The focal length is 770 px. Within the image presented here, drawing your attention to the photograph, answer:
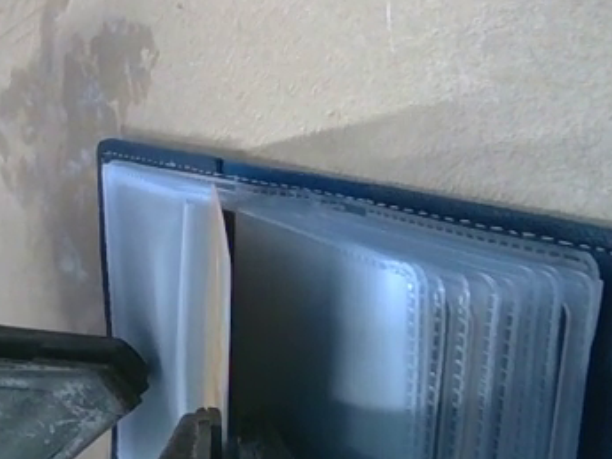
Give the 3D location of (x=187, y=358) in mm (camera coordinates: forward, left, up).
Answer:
(183, 29, -31)

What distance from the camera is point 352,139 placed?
150mm

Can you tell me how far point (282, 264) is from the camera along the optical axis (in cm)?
13.7

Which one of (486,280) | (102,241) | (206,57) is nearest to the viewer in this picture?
(486,280)

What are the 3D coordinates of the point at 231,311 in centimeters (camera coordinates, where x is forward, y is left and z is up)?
(15.3, 1.5, -1.6)

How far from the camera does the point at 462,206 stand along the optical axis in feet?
0.43

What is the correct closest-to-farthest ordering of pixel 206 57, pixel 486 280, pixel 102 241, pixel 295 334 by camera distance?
pixel 486 280
pixel 295 334
pixel 206 57
pixel 102 241

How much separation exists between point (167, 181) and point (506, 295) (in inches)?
3.90

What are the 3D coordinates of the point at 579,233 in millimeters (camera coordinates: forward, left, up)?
(115, -39, -1)

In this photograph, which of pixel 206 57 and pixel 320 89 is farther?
pixel 206 57

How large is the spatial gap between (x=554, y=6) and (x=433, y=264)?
42mm

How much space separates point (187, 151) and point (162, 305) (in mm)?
39

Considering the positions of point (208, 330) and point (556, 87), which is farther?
point (208, 330)

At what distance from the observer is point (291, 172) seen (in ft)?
0.53

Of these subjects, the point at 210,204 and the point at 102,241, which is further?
the point at 102,241

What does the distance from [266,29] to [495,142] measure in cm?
6.2

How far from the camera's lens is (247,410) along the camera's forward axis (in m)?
0.15

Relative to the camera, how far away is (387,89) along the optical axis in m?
0.14

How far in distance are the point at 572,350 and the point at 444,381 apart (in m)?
0.02

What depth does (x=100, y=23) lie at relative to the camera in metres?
0.22

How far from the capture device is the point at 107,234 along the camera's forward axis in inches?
8.33

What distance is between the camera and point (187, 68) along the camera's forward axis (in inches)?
7.48

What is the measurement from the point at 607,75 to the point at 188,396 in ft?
0.39
